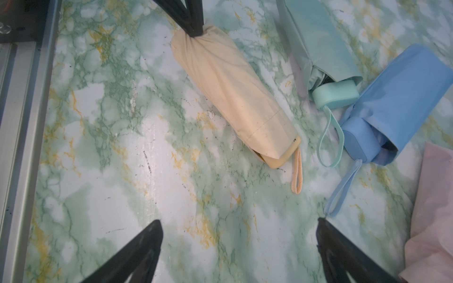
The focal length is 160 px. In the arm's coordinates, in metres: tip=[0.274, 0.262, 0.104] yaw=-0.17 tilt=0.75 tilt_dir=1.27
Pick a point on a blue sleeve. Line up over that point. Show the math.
Blue sleeve: pixel (402, 93)
Going straight down, the gripper lands at: (225, 208)
Error right in the picture ~ 0.208 m
Error up in the picture ~ 0.127 m
Picture right, in the arm's axes = (cos(yaw), sin(yaw)) = (cos(-0.17), sin(-0.17)) = (0.986, -0.169)
Picture up, in the arm's axes = (-sin(yaw), cos(yaw)) = (0.169, 0.986)
Move = error right * picture right + error up * picture up = 0.208 * (0.986, -0.169) + 0.127 * (0.169, 0.986) = (0.227, 0.090) m
Goal = tip + move = (0.274, 0.262) + (0.227, 0.090) = (0.501, 0.352) m
Distance to move = sqrt(0.227**2 + 0.090**2) = 0.244 m
Lined up before moving (within 0.02 m)? 0.244 >= 0.02, so no
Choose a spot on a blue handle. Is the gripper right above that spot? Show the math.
Blue handle: pixel (360, 139)
Going straight down, the gripper lands at: (225, 208)
Error right in the picture ~ 0.153 m
Error up in the picture ~ 0.075 m
Picture right, in the arm's axes = (cos(yaw), sin(yaw)) = (cos(-0.17), sin(-0.17)) = (0.986, -0.169)
Picture up, in the arm's axes = (-sin(yaw), cos(yaw)) = (0.169, 0.986)
Move = error right * picture right + error up * picture up = 0.153 * (0.986, -0.169) + 0.075 * (0.169, 0.986) = (0.164, 0.048) m
Goal = tip + move = (0.274, 0.262) + (0.164, 0.048) = (0.438, 0.310) m
Distance to move = sqrt(0.164**2 + 0.048**2) = 0.171 m
Lined up (within 0.02 m)? 0.171 >= 0.02, so no
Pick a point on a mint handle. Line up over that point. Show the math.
Mint handle: pixel (334, 94)
Going straight down, the gripper lands at: (225, 208)
Error right in the picture ~ 0.126 m
Error up in the picture ~ 0.126 m
Picture right, in the arm's axes = (cos(yaw), sin(yaw)) = (cos(-0.17), sin(-0.17)) = (0.986, -0.169)
Picture up, in the arm's axes = (-sin(yaw), cos(yaw)) = (0.169, 0.986)
Move = error right * picture right + error up * picture up = 0.126 * (0.986, -0.169) + 0.126 * (0.169, 0.986) = (0.146, 0.103) m
Goal = tip + move = (0.274, 0.262) + (0.146, 0.103) = (0.420, 0.365) m
Distance to move = sqrt(0.146**2 + 0.103**2) = 0.179 m
Lined up before moving (within 0.02 m)? 0.179 >= 0.02, so no
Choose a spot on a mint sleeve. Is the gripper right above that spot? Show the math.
Mint sleeve: pixel (318, 42)
Going straight down, the gripper lands at: (225, 208)
Error right in the picture ~ 0.105 m
Error up in the picture ~ 0.184 m
Picture right, in the arm's axes = (cos(yaw), sin(yaw)) = (cos(-0.17), sin(-0.17)) = (0.986, -0.169)
Picture up, in the arm's axes = (-sin(yaw), cos(yaw)) = (0.169, 0.986)
Move = error right * picture right + error up * picture up = 0.105 * (0.986, -0.169) + 0.184 * (0.169, 0.986) = (0.135, 0.164) m
Goal = tip + move = (0.274, 0.262) + (0.135, 0.164) = (0.409, 0.426) m
Distance to move = sqrt(0.135**2 + 0.164**2) = 0.212 m
Lined up (within 0.02 m)? 0.212 >= 0.02, so no
